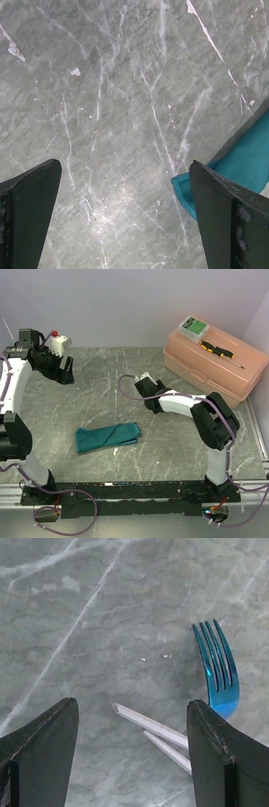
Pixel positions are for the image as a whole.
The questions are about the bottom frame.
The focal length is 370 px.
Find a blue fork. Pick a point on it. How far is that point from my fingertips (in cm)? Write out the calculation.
Where the fingertips would meet: at (131, 706), depth ≈ 14.9 cm
Blue fork: at (216, 666), depth ≈ 20.3 cm
Ahead = object depth - fingertip depth = 20.3 - 14.9 = 5.4 cm
Right of the fingertips ≈ 4.4 cm
Down from the fingertips ≈ -1.5 cm
Straight-line distance = √(ahead² + right² + down²) = √(5.4² + 4.4² + (-1.5)²) = 7.1 cm
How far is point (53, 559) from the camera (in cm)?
14.8
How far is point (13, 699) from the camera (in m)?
0.152
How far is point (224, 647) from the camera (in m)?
0.208
